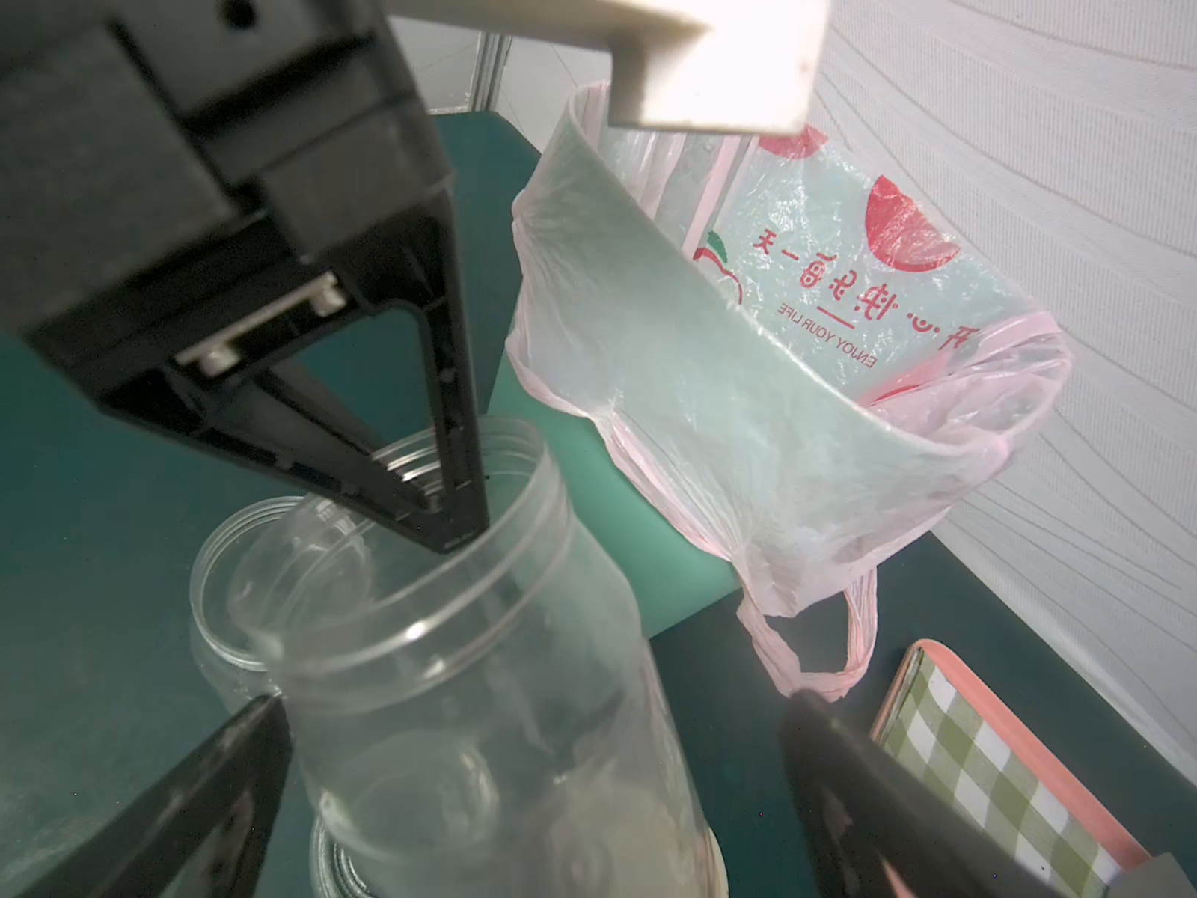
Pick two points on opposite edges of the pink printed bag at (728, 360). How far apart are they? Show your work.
Physical span: about 20.0 cm
Endpoints: (513, 208), (944, 513)
Span in the image = sqrt((944 - 513)^2 + (513 - 208)^2) = 528 px
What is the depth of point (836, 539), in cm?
18.7
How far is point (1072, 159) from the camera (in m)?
0.401
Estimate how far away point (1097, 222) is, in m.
0.403
